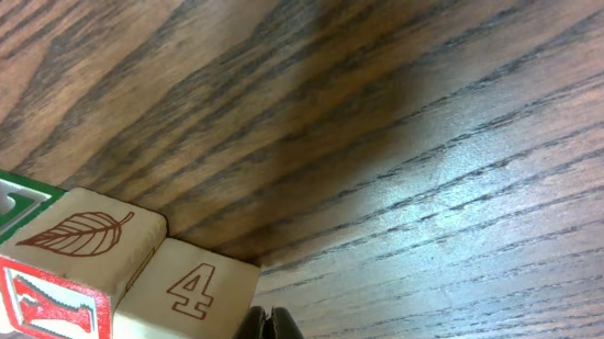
the pale block seen at (69, 262) depth (from camera) (inches): 3
